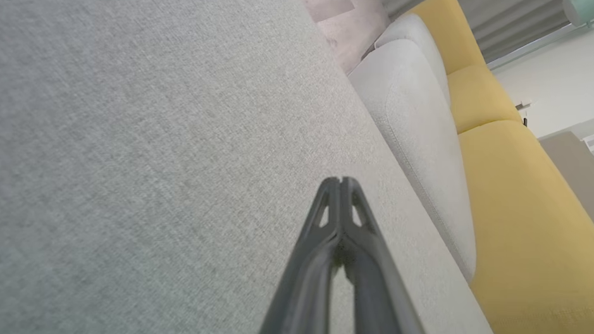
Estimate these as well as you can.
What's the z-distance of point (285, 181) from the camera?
Estimated at 8.2 in.
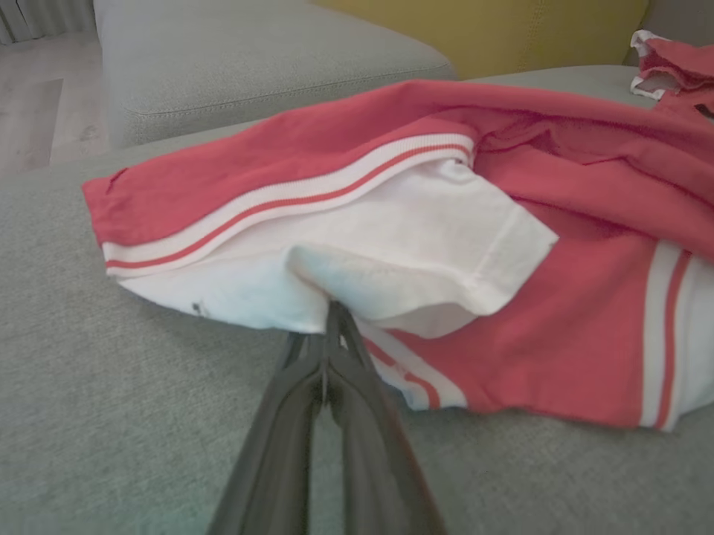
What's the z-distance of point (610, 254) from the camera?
Estimated at 5.1 in.
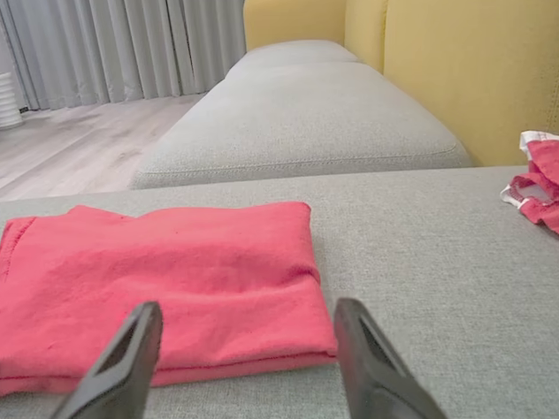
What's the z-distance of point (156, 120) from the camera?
Estimated at 111.5 in.
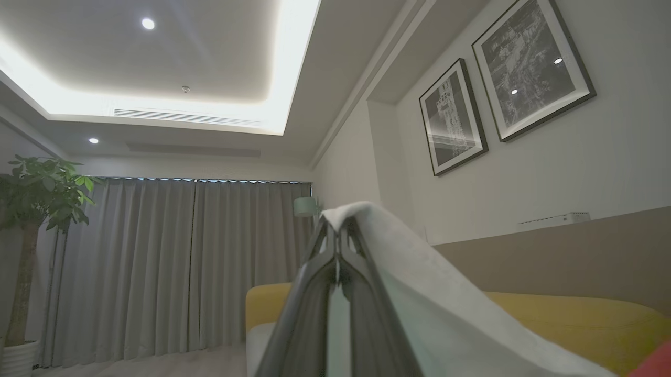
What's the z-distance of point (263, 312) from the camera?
Estimated at 97.9 in.
